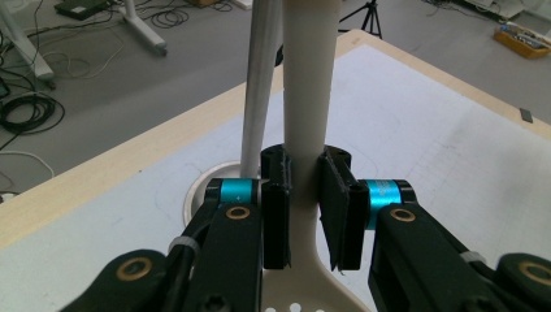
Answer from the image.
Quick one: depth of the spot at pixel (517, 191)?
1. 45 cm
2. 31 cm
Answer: 1
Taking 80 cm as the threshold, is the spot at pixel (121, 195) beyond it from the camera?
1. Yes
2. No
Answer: 2
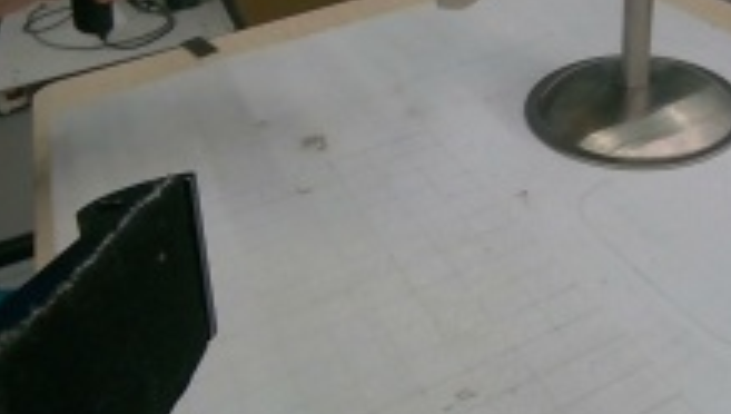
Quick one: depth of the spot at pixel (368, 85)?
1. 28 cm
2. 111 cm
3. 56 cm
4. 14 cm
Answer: 3
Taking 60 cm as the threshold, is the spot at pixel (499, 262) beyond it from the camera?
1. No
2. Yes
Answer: 1
